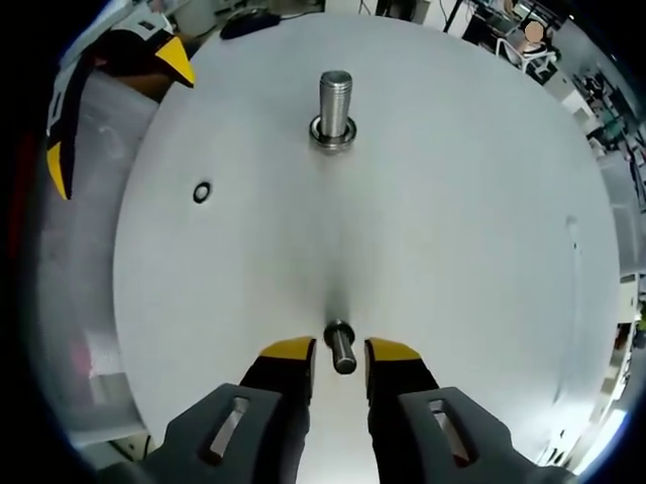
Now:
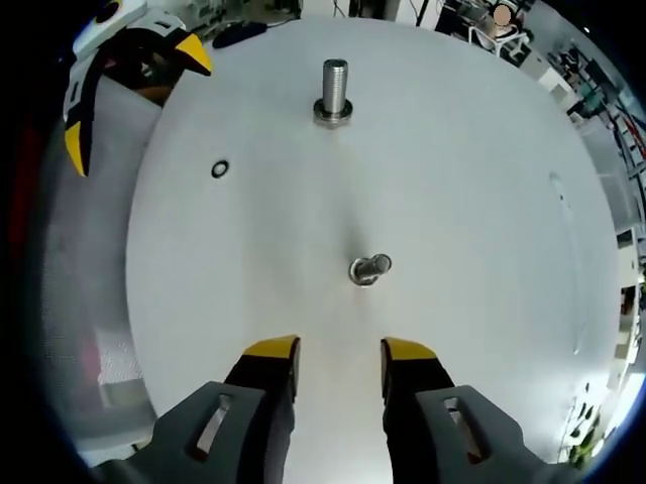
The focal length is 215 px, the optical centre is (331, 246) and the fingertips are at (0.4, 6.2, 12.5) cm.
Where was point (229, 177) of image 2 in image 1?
[212, 202]
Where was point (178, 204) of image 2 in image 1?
[160, 225]
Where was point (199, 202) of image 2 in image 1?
[180, 226]
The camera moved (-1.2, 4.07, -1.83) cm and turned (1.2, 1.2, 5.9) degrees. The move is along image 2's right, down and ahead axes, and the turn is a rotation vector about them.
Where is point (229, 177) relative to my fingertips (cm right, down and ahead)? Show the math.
Same point in image 1: (212, 202)
Lens distortion: too large to triangulate
Estimated depth: about 16.4 cm
Right of the camera: about -8.9 cm
Down from the camera: about -5.9 cm
From the fingertips = (right, down, depth) - fingertips = (-8.9, -5.9, 16.4) - (0.4, 6.2, 12.5) = (-9.3, -12.1, 3.9) cm
If I closed now, would that point be between the fingertips? no
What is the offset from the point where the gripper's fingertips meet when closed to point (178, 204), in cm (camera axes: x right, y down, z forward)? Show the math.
Same point in image 1: (160, 225)
Lens distortion: too large to triangulate
Estimated depth: about 15.8 cm
Right of the camera: about -14.2 cm
Down from the camera: about -3.9 cm
From the fingertips = (right, down, depth) - fingertips = (-14.2, -3.9, 15.8) - (0.4, 6.2, 12.5) = (-14.6, -10.1, 3.3) cm
If I closed now, would that point be between the fingertips? no
